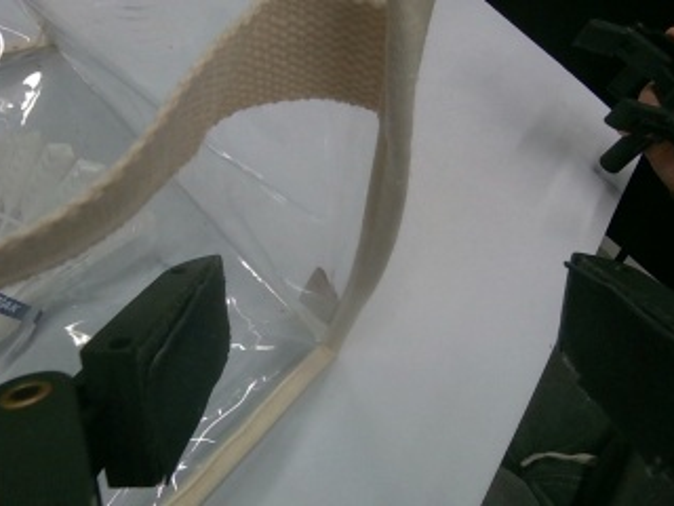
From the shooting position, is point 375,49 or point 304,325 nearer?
point 375,49

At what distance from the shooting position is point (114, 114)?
264 millimetres

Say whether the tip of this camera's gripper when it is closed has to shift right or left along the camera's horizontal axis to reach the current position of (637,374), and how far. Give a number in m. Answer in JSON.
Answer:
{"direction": "right", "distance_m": 0.036}

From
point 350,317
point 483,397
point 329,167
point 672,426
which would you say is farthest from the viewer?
point 329,167

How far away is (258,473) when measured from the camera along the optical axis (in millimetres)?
200

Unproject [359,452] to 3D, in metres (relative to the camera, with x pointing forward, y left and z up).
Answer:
(0.222, -0.011, -0.097)

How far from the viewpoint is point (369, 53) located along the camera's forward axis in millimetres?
92

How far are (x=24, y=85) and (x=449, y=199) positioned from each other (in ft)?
0.914

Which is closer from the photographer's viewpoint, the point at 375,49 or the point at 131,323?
the point at 131,323

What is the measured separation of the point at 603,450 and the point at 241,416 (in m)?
0.385

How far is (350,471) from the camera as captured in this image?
21.6 centimetres

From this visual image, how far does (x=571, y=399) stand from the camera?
45.8 cm

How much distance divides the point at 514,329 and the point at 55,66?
1.069 ft

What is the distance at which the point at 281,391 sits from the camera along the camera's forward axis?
0.213 metres

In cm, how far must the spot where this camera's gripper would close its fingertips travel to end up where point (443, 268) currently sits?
20.5

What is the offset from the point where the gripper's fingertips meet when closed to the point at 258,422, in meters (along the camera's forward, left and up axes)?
(0.088, 0.047, -0.067)

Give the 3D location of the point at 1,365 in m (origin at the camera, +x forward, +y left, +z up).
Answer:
(0.182, 0.132, -0.044)

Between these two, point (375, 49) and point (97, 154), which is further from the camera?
point (97, 154)

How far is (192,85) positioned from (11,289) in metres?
0.146

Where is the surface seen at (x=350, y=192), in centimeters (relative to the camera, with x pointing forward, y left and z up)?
(31.0, -0.9, 4.1)

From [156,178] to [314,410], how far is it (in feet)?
0.574

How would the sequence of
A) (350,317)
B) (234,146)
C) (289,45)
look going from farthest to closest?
1. (234,146)
2. (350,317)
3. (289,45)

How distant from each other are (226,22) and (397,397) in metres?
0.295

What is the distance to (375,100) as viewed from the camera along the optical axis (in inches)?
4.03

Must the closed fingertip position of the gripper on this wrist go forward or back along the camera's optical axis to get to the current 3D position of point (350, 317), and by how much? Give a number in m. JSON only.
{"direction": "forward", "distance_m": 0.083}

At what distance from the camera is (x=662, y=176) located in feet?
1.382

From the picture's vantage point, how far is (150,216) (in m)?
0.240
